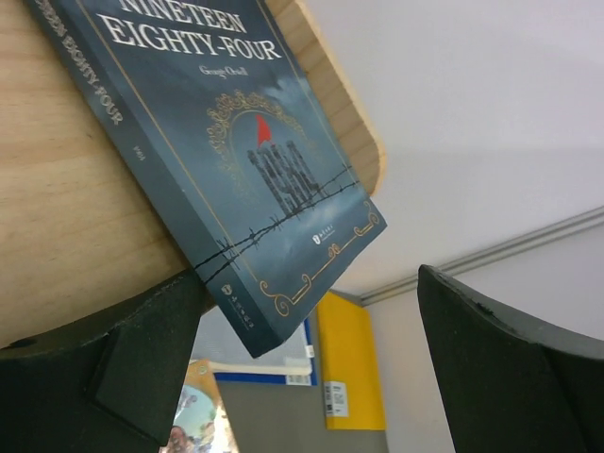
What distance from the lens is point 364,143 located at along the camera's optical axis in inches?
9.72

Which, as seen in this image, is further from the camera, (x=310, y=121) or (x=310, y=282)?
(x=310, y=121)

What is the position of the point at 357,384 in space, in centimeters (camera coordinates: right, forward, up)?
(12.3, 89.9, -38.5)

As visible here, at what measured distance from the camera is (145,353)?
0.098 meters

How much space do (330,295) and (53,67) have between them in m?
0.866

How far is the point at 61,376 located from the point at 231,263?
0.266 ft

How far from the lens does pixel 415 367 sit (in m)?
0.958

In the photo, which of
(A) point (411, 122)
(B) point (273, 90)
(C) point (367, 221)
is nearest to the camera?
(B) point (273, 90)

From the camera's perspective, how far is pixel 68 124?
140 millimetres

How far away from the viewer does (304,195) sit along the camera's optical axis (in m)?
0.199

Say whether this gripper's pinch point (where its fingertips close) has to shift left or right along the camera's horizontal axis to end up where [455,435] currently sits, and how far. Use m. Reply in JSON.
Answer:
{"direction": "right", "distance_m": 0.044}

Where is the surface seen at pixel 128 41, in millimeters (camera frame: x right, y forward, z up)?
(-74, 151, 77)

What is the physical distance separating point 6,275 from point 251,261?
0.080 meters

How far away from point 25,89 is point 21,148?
0.026m

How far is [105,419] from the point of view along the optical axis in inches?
3.13

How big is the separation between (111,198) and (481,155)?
563mm

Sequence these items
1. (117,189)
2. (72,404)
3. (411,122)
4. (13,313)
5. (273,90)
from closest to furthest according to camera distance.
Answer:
1. (72,404)
2. (13,313)
3. (117,189)
4. (273,90)
5. (411,122)

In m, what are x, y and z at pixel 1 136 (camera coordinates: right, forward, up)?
(-0.101, 0.121, 0.030)

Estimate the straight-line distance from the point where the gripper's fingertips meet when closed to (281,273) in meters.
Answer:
0.018

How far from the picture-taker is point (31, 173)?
4.86 inches

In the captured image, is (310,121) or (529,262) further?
(529,262)

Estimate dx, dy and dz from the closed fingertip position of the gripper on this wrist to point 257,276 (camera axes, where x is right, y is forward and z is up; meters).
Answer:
(-0.021, 0.002, -0.001)

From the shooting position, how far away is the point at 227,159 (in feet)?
0.549

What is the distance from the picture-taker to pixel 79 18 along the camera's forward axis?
13.8cm

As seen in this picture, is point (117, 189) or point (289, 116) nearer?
point (117, 189)

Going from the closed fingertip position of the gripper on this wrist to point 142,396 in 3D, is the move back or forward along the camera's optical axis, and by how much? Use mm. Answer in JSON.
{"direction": "back", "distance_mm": 53}

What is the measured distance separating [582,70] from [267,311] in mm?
508
